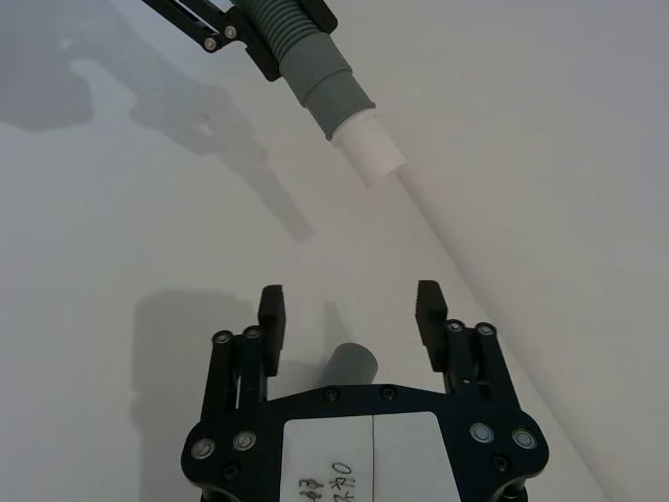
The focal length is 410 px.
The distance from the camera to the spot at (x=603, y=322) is 34.7cm.
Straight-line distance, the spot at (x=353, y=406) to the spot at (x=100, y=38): 32.4cm.
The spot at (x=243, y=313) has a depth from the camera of 23.3cm.
